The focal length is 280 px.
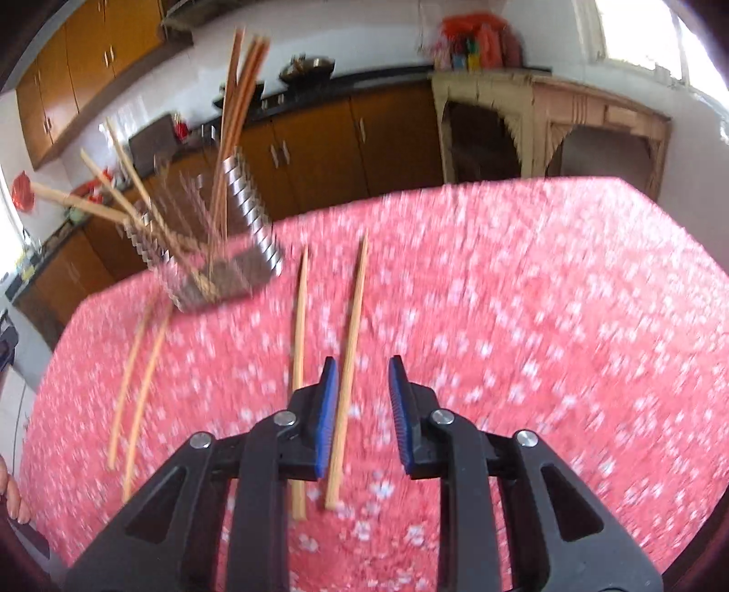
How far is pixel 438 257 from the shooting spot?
0.253m

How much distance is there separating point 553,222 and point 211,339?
15.30 inches

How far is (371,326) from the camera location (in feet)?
0.687

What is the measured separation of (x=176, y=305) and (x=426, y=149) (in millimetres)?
1298

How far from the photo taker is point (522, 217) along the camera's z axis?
0.919 feet

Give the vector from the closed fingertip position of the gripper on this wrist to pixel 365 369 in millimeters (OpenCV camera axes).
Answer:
(0, 12, 54)

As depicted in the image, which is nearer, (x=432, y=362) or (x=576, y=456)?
(x=576, y=456)

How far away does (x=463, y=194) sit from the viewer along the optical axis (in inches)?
13.27

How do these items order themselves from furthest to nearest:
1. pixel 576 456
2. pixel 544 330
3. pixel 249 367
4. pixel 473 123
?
1. pixel 473 123
2. pixel 249 367
3. pixel 544 330
4. pixel 576 456

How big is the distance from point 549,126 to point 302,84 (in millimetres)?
1185

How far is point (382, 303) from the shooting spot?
22.5 cm

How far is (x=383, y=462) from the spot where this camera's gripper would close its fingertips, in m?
0.056

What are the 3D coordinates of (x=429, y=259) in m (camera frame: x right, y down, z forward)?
(0.061, -0.035, 0.253)

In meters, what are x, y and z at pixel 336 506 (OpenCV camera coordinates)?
(-0.015, 0.113, 0.120)

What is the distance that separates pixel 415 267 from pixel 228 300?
7.41 inches

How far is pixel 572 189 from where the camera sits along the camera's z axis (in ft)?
1.049

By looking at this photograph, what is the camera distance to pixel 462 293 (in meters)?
0.216

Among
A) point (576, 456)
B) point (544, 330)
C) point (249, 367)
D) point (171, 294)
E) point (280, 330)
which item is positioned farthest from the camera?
point (171, 294)

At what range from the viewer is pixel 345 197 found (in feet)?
4.427

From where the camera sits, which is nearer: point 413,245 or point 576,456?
point 576,456

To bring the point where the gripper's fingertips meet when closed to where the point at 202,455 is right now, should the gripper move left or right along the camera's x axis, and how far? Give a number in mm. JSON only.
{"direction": "left", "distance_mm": 43}

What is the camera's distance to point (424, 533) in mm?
102

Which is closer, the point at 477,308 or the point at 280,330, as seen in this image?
the point at 477,308

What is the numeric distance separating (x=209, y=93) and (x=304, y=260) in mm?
1786

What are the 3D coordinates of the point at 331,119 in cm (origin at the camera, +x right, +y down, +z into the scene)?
(-14.5, -79.3, 106.0)

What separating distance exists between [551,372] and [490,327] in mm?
57

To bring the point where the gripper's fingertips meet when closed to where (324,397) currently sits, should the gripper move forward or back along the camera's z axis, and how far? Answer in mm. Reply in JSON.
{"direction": "back", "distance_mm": 43}
